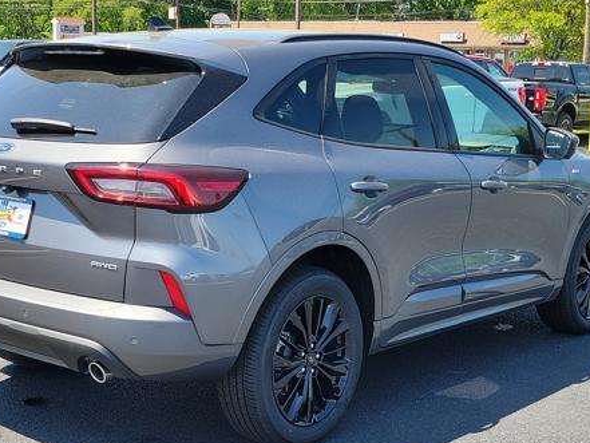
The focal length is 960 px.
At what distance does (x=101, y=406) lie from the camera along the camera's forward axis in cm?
478

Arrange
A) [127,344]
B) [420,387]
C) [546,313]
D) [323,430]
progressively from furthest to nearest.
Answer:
[546,313] > [420,387] > [323,430] > [127,344]

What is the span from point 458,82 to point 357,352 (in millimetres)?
1759

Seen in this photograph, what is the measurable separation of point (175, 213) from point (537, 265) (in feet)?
9.05

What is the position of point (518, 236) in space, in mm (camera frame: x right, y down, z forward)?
(1264, 83, 5496)

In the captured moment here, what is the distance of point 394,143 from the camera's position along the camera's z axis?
475 cm

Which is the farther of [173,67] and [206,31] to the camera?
[206,31]

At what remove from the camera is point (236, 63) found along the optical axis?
13.7 feet

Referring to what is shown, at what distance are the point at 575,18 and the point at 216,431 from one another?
61039mm

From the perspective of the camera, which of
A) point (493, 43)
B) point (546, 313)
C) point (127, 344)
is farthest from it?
point (493, 43)

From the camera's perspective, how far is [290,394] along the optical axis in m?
4.28

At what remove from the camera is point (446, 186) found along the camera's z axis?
490 cm

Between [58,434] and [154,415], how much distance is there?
49 cm

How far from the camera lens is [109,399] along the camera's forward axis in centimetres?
488

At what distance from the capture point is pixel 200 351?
3763 millimetres

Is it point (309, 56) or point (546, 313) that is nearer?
point (309, 56)

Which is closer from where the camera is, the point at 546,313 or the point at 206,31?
the point at 206,31

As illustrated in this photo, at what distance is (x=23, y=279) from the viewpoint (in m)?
3.96

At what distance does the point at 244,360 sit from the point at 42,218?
3.34ft

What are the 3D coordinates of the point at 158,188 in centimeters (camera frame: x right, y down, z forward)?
(-53, -13, 370)

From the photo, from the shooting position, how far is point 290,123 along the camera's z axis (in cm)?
426

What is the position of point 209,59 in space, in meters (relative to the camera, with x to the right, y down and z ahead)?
(-0.37, -0.69, 4.10)

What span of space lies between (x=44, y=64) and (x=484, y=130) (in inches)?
98.3
